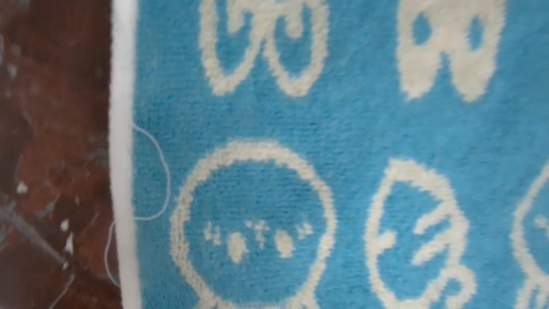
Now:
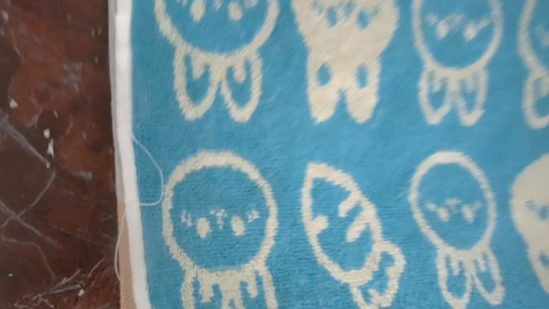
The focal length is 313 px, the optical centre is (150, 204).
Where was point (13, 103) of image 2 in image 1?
[22, 187]
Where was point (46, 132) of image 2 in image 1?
[65, 224]
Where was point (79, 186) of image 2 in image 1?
[104, 291]
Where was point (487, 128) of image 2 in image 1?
out of view
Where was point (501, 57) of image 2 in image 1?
out of view
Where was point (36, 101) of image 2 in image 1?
[51, 184]
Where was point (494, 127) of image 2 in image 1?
out of view
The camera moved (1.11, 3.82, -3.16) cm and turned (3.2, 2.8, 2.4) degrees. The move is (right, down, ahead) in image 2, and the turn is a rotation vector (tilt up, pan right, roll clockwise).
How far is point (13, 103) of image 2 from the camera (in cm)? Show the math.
Match in image 1: (22, 187)
Lens distortion: small, but non-square pixels can throw off triangulation
Estimated depth ≈ 12.0 cm
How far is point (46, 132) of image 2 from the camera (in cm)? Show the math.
Match in image 1: (65, 224)
Lens distortion: small
Corrected for the turn = (65, 224) rotated by (-3.2, -2.8, -2.4) degrees = (49, 246)
Shift in y = 246 − 132 = 114 px
Pixels from centre = 246 − 204 = 42 px
Depth = (focal length × move down − pixels from centre × move ahead) ÷ shift = (313 × 3.82 − 42 × (-3.16)) ÷ 114 = (1195.66 − (-132.72)) ÷ 114 = 1328.38 ÷ 114 = 11.7 cm
